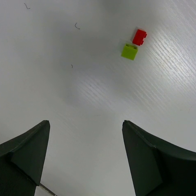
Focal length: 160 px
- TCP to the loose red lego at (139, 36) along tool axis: 9 centimeters.
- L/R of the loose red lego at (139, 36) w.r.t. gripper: Right.
